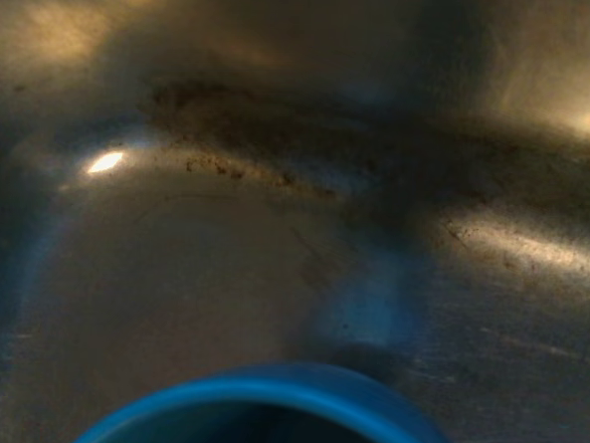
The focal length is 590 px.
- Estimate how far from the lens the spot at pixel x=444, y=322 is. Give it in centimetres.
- 20.2 centimetres.
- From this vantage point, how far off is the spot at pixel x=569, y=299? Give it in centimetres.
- 19.6 centimetres.
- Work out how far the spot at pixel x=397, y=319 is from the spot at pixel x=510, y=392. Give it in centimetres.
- 4.3 centimetres.
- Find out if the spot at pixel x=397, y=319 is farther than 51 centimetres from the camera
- Nope.
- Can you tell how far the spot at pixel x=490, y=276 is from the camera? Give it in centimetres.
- 20.2 centimetres.
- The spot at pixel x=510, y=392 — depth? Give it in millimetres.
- 195 millimetres.
